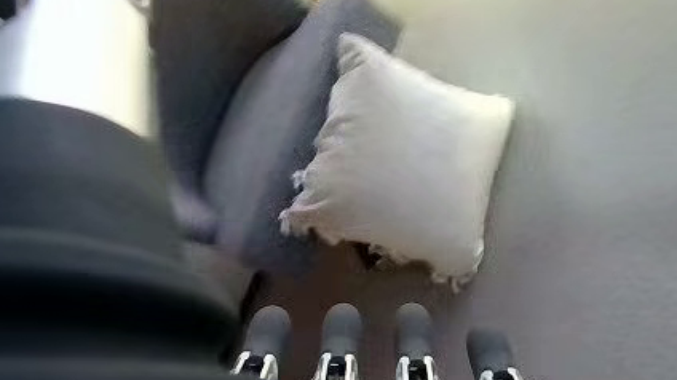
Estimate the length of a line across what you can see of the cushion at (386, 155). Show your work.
True span: about 35.3 cm
Opposite edges: (320, 133), (489, 190)
Span in pixels = sqrt((489 - 320)^2 + (190 - 133)^2) = 178 px
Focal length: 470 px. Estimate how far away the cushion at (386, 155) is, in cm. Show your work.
Distance from the camera = focal length * true span / span in pixels = 470 * 35.3 / 178 = 93.2 cm
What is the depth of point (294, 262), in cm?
102.5
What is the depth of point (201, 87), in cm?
136.4
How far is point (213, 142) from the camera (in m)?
1.39
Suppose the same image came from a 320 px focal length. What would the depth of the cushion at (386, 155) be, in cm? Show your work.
Distance from the camera = focal length * true span / span in pixels = 320 * 35.3 / 178 = 63.5 cm
